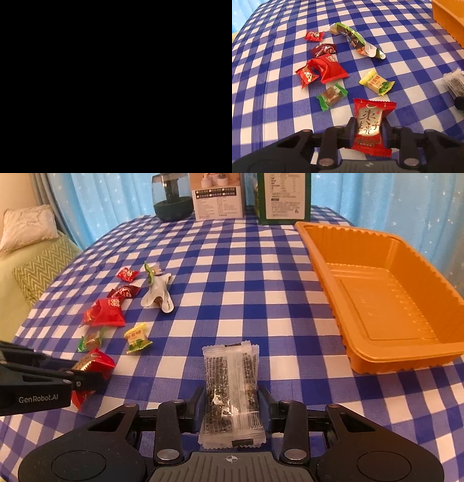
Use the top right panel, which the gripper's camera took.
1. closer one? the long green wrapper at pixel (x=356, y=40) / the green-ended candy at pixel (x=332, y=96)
the green-ended candy
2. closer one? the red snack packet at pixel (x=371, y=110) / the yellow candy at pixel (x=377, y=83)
the red snack packet
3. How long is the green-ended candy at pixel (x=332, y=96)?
about 4 centimetres
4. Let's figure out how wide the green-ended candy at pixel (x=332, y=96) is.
about 2 centimetres
